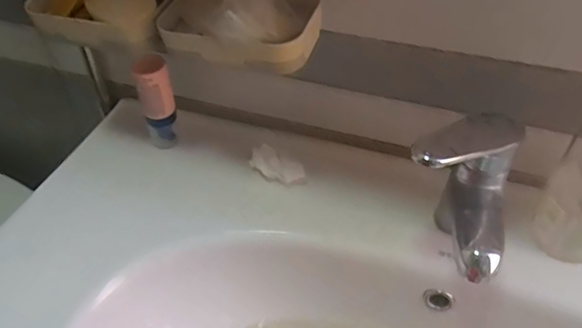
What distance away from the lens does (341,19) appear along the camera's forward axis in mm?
435

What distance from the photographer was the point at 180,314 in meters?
0.472

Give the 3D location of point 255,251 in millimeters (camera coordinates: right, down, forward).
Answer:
(-36, 88, 489)

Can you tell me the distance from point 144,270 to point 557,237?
381mm

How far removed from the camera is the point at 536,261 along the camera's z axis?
484 mm

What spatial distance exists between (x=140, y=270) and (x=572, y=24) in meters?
0.433

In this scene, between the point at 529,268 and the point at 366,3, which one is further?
the point at 529,268

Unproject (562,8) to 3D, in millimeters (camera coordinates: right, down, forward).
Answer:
(217, -124, 386)

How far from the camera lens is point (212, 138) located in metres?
0.553

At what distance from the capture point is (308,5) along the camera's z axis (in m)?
0.392

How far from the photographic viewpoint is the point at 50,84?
0.720 meters

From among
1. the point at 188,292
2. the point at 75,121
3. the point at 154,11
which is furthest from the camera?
the point at 75,121

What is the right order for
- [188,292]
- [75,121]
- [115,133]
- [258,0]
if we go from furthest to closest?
[75,121] → [115,133] → [188,292] → [258,0]

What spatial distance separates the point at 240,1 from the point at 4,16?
0.447 meters

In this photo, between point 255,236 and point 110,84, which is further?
point 110,84

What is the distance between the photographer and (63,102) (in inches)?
29.45

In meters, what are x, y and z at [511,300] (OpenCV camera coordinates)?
(0.216, 0.134, 0.472)

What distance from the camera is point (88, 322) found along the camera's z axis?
428 millimetres

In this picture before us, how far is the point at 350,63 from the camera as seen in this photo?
1.553 feet

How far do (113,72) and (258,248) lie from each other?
0.298 m

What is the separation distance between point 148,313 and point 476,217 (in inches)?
12.14

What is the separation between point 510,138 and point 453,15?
124 millimetres

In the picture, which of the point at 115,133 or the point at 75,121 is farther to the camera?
the point at 75,121
